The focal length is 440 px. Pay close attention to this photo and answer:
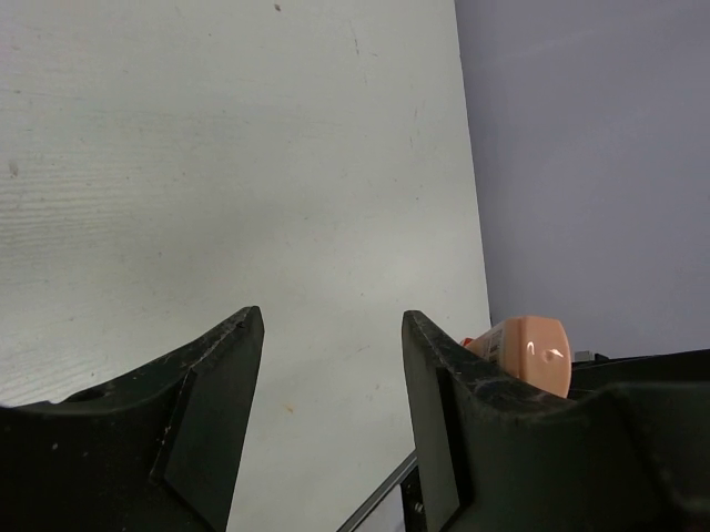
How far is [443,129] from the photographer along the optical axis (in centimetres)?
60.6

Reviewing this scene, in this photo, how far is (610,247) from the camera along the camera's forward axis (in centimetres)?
65.1

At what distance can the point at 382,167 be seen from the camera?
1.602 feet

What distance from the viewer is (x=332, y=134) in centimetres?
42.1

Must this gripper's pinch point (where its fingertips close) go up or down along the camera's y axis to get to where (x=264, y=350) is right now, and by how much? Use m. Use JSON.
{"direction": "down", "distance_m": 0.048}

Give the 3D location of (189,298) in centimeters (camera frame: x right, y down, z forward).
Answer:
(-10.9, 2.0, 30.1)

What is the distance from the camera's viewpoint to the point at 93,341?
0.252 meters

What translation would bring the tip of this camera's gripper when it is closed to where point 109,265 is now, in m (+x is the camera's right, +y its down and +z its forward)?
(-0.137, -0.020, 0.110)

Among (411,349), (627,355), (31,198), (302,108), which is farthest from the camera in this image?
(627,355)

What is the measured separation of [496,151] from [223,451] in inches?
28.17

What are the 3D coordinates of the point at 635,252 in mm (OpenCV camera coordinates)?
(424, -26, 634)

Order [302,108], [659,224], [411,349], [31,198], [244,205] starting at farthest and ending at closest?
[659,224], [302,108], [244,205], [31,198], [411,349]

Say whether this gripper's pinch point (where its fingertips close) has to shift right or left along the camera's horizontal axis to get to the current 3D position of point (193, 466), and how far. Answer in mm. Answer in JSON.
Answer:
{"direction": "left", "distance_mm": 25}

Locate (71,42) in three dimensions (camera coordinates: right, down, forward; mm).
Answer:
(-157, -130, 246)

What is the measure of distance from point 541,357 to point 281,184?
0.288m

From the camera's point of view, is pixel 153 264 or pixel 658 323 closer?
pixel 153 264

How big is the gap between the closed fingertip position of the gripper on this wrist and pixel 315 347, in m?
0.256

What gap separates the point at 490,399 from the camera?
0.238 feet

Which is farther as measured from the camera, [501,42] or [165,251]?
[501,42]

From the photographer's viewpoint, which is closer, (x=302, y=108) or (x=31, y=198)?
(x=31, y=198)

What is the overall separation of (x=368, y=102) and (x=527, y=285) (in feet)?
1.454

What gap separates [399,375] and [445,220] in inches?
9.02

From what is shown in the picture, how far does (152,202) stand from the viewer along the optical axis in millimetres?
282

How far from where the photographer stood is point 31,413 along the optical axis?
0.140 feet

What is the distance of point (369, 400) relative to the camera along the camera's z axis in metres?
0.461

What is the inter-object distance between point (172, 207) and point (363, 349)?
245 mm

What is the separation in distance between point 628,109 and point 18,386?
0.733 m
